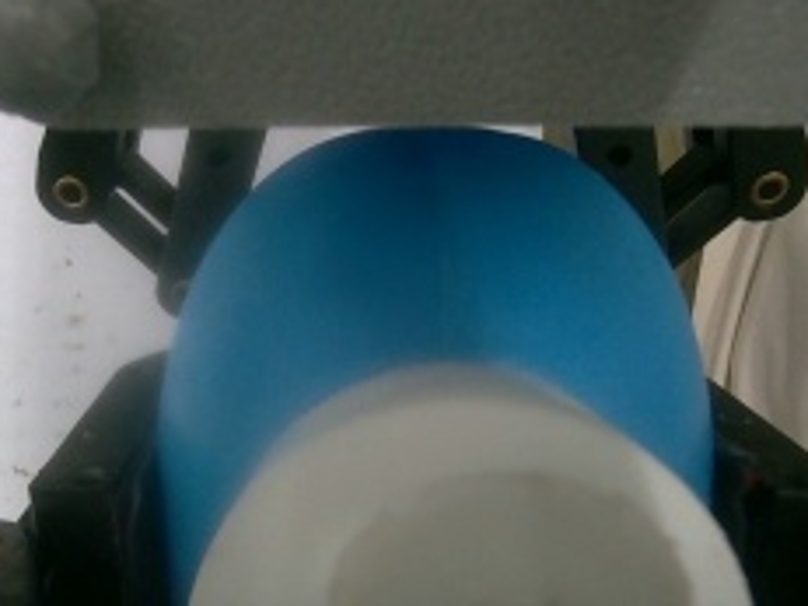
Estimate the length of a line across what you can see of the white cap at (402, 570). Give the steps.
Physical size: about 4.1 cm
Edge pixels: (201, 570), (739, 570)
Size in pixels = 739 - 201 = 538 px
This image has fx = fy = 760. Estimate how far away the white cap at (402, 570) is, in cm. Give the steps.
Depth = focal length * physical size / size in pixels = 760 * 4.1 / 538 = 5.8 cm
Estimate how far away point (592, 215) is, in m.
0.079
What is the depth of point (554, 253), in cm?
7.4
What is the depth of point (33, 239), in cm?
29.6
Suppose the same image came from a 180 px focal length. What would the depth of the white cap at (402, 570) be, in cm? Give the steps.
Depth = focal length * physical size / size in pixels = 180 * 4.1 / 538 = 1.4 cm
